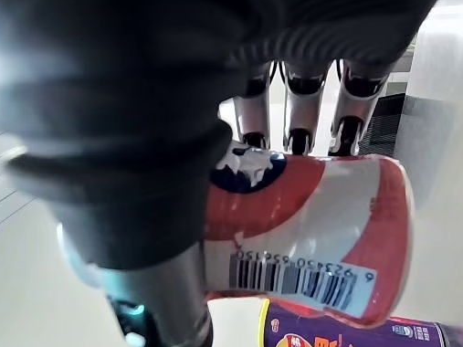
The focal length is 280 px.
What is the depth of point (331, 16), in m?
0.060
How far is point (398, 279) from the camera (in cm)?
8.9
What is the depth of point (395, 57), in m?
0.087
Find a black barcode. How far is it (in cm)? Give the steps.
Location: (324, 288)
Edges: (229, 272), (351, 293)
Size in the image = √((351 − 229)² + (293 − 272)²) = 124 px
Real size ≈ 4.1 cm
Depth = focal length × real size / size in the image = 280 × 4.1 / 124 = 9.3 cm
